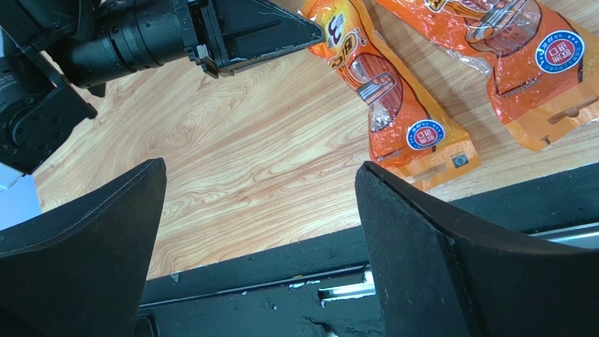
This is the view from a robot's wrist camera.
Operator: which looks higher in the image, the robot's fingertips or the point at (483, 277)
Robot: the robot's fingertips
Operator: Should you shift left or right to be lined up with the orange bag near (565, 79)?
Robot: right
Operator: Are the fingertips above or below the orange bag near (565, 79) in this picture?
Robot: below
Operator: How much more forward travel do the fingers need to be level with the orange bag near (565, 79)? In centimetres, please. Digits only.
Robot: 8.1
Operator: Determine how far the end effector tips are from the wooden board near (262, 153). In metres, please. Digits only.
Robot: 0.256
